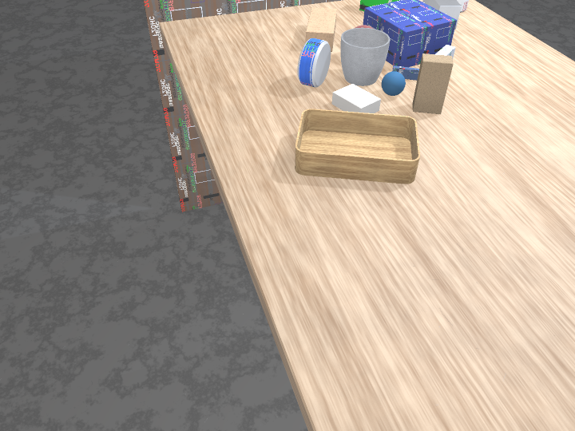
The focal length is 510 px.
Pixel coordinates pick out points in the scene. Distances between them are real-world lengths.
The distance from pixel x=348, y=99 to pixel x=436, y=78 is 15.1 cm.
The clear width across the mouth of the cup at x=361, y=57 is 8.4 cm.
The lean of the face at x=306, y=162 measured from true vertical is 0°.
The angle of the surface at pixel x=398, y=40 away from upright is 0°.
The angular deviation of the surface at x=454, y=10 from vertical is 1°.
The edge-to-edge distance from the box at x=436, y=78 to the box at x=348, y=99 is 6.0 cm.
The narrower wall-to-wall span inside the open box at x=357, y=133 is 11.7 cm.
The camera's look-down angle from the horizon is 43°.
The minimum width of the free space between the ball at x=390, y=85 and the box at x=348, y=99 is 4.1 cm.
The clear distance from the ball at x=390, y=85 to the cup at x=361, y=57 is 1.9 cm.
